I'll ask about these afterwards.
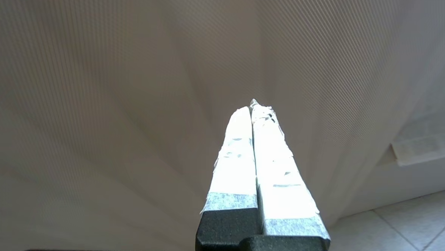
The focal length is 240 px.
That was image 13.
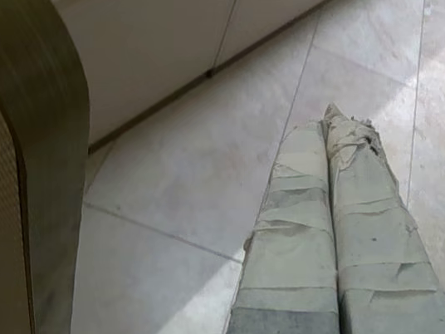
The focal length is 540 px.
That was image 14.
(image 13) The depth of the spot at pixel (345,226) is 752 mm.
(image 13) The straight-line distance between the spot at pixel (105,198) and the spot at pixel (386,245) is 789 mm.
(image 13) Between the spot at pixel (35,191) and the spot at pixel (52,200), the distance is 29 mm.
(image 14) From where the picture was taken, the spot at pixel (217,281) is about 1020 mm away.
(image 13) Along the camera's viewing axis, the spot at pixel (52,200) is 301 mm out.
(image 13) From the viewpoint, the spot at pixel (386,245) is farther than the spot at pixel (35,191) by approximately 422 mm.
